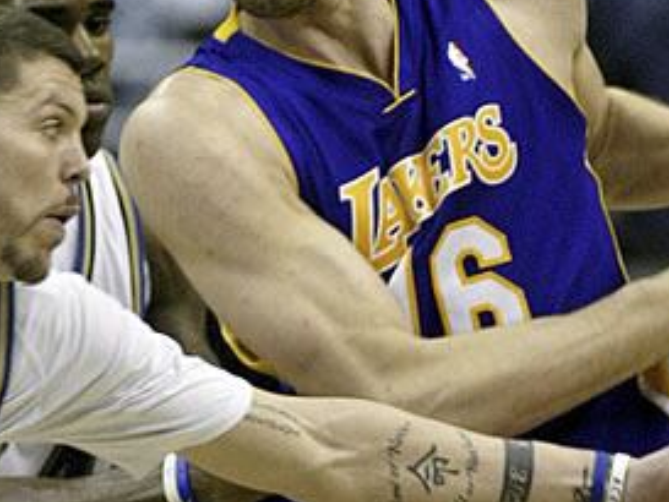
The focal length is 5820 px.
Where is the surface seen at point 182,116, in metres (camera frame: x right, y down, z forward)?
(-0.26, -0.23, 10.07)

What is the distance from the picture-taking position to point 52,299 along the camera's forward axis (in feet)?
31.8

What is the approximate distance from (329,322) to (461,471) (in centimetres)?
38

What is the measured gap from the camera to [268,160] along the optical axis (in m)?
10.0

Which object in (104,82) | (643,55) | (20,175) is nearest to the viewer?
(20,175)

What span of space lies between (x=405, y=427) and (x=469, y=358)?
0.62 feet

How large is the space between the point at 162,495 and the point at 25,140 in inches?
42.8

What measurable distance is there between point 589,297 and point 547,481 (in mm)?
655

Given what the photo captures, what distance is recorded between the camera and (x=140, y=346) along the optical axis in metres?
9.72

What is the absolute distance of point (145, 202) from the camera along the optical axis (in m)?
10.1

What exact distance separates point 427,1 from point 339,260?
2.82 feet

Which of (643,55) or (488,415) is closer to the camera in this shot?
(488,415)

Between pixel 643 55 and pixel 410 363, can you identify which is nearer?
pixel 410 363

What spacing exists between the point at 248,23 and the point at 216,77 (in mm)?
229

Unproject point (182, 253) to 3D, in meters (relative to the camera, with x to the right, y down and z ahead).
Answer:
(-0.26, 0.00, 10.04)

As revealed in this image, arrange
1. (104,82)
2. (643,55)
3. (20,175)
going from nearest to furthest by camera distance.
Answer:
(20,175), (104,82), (643,55)

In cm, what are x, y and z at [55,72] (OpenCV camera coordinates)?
(-45, -29, 943)

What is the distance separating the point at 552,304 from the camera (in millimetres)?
10086

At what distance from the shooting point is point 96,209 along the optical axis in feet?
36.5

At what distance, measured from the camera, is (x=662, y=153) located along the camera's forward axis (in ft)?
36.8

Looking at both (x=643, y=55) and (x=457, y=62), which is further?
(x=643, y=55)

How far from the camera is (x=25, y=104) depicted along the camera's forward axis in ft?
30.5

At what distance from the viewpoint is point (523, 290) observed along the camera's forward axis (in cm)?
1008
